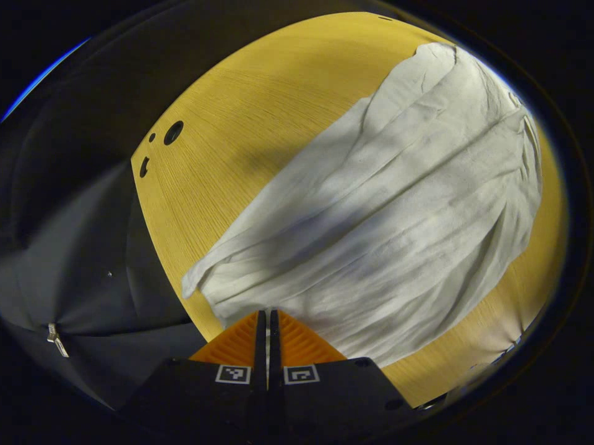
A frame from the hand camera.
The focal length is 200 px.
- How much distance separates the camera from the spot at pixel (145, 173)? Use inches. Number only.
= 11.3
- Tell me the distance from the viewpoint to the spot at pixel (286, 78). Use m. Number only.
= 0.193
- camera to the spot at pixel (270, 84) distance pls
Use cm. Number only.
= 20.2
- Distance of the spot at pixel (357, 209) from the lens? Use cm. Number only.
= 13.5
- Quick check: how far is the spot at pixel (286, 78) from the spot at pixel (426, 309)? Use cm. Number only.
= 31.2
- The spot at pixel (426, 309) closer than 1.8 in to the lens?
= No
